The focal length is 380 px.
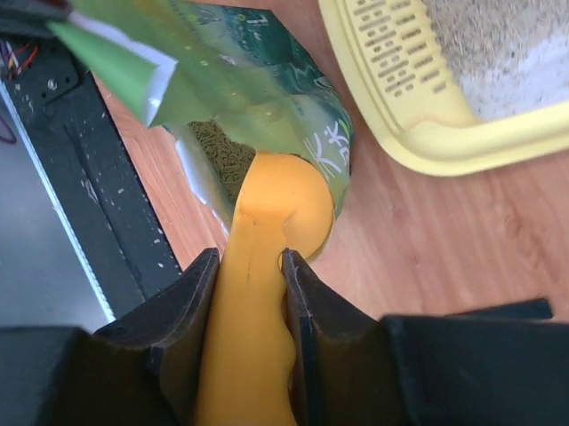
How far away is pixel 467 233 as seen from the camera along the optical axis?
0.41m

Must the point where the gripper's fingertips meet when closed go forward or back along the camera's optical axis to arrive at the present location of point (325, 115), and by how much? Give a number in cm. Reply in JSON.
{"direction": "forward", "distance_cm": 11.0}

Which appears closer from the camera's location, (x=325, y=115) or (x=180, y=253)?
(x=325, y=115)

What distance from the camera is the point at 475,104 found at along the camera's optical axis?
38.8 cm

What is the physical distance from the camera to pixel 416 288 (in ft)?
1.42

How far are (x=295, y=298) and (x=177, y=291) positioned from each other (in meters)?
0.03

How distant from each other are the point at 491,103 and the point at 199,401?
0.40m

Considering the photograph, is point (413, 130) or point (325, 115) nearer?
point (325, 115)

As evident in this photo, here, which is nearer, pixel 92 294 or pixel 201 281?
pixel 201 281

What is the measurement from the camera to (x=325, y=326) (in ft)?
0.24

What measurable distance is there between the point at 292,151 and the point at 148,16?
0.307 ft

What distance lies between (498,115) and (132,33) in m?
0.36

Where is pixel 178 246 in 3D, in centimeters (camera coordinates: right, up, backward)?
(-13.3, -4.2, -46.7)

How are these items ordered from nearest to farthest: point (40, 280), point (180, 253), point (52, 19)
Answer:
point (52, 19), point (180, 253), point (40, 280)

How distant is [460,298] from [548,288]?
83 millimetres

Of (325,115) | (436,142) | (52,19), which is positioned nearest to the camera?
(52,19)

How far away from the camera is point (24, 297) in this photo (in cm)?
51.2

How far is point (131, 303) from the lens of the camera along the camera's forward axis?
48.6cm

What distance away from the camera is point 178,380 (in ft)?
0.22

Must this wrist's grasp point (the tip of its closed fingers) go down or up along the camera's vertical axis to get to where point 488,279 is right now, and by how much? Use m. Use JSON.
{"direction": "down", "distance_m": 0.052}

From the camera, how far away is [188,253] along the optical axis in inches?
18.37

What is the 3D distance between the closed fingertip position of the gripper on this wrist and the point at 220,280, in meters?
0.03

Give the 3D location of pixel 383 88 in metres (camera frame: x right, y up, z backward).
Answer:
(0.078, 0.100, -0.313)

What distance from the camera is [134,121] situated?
0.45 metres

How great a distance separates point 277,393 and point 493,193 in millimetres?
387

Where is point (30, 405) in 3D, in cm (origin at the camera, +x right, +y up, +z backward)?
(-2.1, -1.6, -2.9)

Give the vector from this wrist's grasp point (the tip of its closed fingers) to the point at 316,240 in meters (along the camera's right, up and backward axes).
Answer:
(0.035, 0.005, -0.032)
